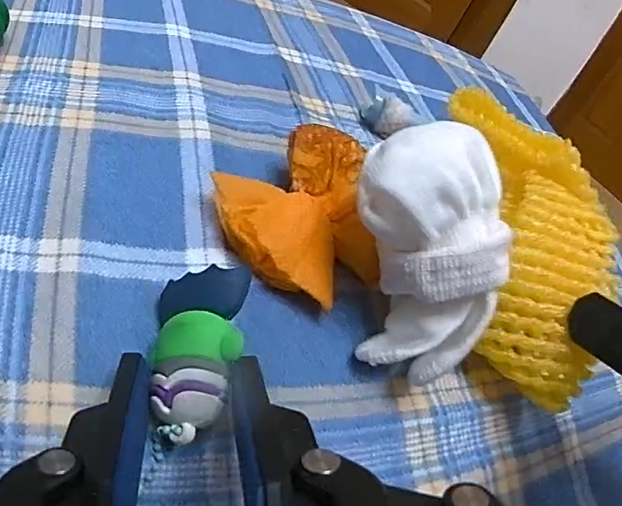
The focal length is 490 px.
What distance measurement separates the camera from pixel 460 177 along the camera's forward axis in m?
0.143

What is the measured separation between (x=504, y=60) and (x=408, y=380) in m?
1.837

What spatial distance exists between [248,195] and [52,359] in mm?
82

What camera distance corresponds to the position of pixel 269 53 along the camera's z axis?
261 mm

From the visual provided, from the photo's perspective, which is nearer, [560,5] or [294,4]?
[294,4]

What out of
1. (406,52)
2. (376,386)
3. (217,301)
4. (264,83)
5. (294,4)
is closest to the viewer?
(217,301)

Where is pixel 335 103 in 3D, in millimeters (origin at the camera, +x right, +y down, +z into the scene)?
(15, -79, 254)

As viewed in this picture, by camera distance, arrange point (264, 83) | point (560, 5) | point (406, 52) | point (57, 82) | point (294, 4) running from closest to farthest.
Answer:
point (57, 82), point (264, 83), point (294, 4), point (406, 52), point (560, 5)

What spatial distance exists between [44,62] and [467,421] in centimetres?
23.0

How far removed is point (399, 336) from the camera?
0.157 m

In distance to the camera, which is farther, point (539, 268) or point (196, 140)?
point (196, 140)

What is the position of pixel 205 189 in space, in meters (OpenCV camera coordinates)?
(-0.039, -0.024, 0.177)

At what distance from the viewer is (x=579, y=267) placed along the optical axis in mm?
167

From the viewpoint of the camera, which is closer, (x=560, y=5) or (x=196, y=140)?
(x=196, y=140)

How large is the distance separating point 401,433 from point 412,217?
6.9 centimetres

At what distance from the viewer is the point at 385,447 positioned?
14.6 cm

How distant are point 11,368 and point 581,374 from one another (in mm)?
189

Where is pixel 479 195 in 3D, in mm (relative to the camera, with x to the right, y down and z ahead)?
(53, -17, 147)

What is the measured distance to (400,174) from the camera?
0.449 feet

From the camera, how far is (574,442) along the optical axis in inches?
7.29

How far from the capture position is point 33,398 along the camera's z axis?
0.108 m

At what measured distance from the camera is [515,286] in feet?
0.532

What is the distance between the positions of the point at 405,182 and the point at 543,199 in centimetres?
8.0
